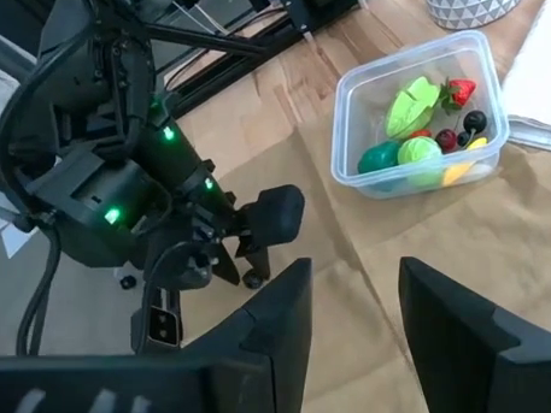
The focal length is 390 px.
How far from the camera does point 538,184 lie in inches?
13.39

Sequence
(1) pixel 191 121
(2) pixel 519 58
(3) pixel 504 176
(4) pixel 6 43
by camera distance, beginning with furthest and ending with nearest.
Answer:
(4) pixel 6 43
(1) pixel 191 121
(2) pixel 519 58
(3) pixel 504 176

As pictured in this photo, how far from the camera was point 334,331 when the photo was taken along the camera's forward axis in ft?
1.234

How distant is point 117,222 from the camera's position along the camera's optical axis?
260 millimetres

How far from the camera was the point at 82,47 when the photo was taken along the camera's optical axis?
0.260 m

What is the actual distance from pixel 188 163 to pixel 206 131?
16.36 inches

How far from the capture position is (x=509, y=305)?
1.004 feet

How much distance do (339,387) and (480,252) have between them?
178 mm

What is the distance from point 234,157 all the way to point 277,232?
319mm

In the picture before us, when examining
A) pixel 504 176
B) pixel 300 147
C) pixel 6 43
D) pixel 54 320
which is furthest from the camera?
pixel 54 320

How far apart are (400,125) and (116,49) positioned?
0.289m

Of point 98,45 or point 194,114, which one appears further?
point 194,114

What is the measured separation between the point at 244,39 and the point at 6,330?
2.413 m

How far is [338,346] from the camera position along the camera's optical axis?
14.42 inches

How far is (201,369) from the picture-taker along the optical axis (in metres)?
0.036

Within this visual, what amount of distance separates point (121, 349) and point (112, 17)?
70.10 inches

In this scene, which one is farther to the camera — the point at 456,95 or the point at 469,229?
the point at 456,95

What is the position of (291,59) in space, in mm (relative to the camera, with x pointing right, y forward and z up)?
(29, 673, 253)

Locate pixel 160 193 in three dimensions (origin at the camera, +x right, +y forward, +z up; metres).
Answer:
(-0.075, 0.272, 0.009)

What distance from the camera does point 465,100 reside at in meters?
0.413

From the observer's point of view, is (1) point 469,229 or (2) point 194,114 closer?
(1) point 469,229

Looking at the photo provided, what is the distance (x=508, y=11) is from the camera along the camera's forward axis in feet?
1.542

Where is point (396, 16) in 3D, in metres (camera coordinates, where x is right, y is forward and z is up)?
(0.189, 0.590, 0.298)
